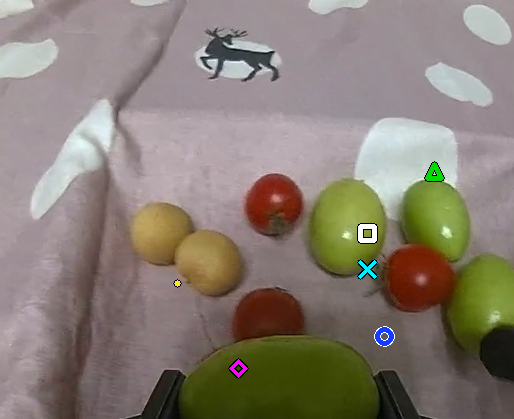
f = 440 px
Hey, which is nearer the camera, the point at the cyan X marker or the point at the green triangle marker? point at the cyan X marker
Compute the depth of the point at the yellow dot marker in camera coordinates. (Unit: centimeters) 18.3
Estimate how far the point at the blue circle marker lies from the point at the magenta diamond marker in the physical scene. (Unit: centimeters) 9.8
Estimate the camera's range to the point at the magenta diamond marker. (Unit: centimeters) 9.6
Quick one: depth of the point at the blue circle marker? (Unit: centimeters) 17.4
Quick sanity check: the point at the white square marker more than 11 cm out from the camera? Yes
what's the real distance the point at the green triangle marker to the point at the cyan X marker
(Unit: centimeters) 8.5
